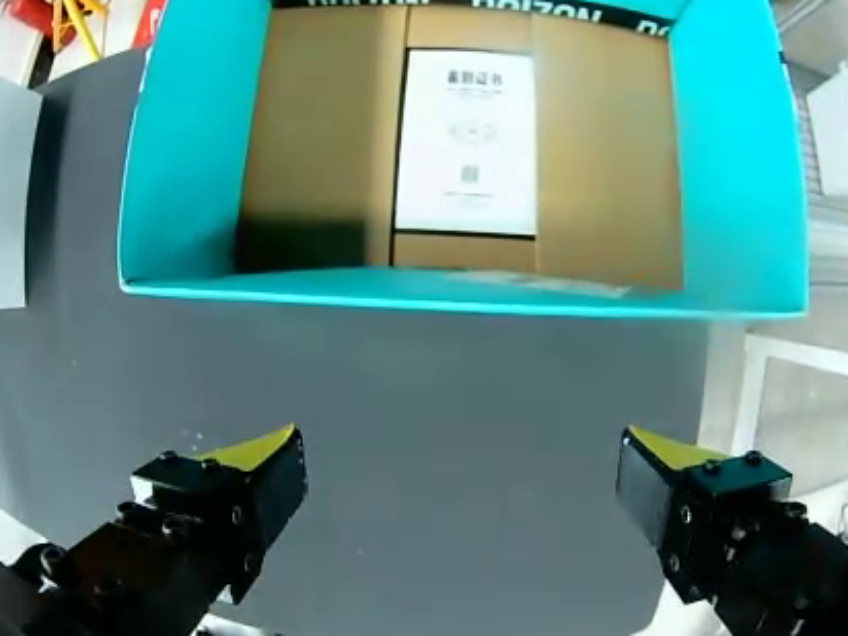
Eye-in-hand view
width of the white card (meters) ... 0.11
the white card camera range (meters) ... 0.35
